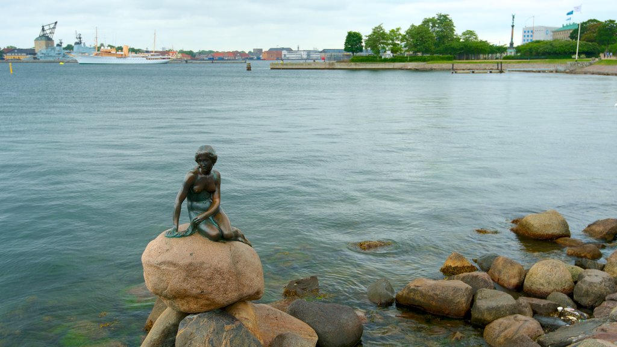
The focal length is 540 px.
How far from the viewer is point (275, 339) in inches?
406

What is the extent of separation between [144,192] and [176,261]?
1546 cm

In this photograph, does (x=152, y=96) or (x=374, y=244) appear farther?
(x=152, y=96)

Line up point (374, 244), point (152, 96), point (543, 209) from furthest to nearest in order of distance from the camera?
point (152, 96) → point (543, 209) → point (374, 244)

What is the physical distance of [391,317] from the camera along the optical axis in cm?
1280

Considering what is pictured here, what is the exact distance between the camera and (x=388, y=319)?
12719 millimetres

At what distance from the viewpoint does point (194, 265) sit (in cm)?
948

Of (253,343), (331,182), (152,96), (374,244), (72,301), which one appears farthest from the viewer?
(152,96)

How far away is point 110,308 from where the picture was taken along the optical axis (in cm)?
1348

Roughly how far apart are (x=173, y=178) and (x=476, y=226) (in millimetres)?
14649

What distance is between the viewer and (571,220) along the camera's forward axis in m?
20.4

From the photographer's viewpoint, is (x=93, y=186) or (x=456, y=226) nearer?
(x=456, y=226)

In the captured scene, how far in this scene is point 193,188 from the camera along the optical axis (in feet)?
33.8

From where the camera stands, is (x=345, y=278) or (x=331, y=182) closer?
(x=345, y=278)

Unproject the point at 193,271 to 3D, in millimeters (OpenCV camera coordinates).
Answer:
(-2015, 1729, 9469)

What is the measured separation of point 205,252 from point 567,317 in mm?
8358

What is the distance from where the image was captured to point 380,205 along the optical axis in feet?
74.1

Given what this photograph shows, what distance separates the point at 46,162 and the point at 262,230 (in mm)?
17151

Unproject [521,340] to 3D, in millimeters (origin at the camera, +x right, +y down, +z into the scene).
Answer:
(4257, 3342, 10781)

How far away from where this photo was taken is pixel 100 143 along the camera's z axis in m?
36.1

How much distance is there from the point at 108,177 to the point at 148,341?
1800 cm

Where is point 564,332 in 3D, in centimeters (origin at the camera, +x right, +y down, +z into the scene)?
(515, 319, 1083)

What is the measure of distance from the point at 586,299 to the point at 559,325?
1650 millimetres
